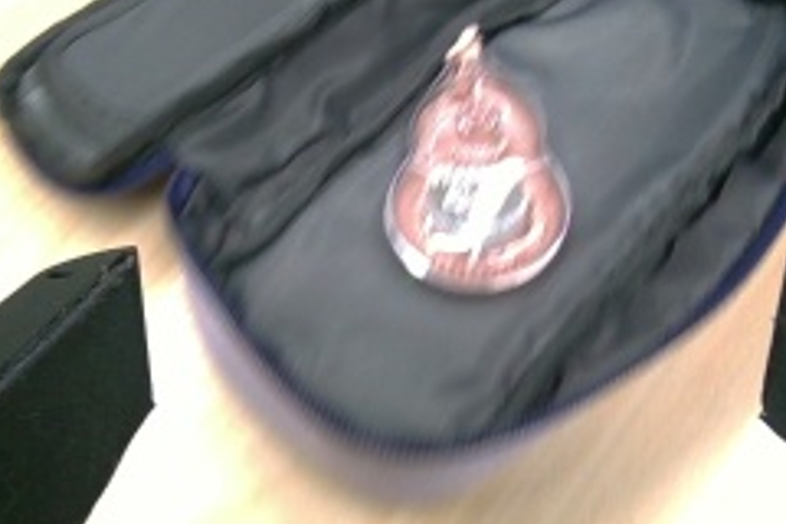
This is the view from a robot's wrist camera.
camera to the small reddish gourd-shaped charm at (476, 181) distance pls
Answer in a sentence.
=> In camera coordinates, the small reddish gourd-shaped charm at (476, 181) has a depth of 21.8 centimetres.
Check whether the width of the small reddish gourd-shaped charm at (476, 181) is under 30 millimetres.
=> No.
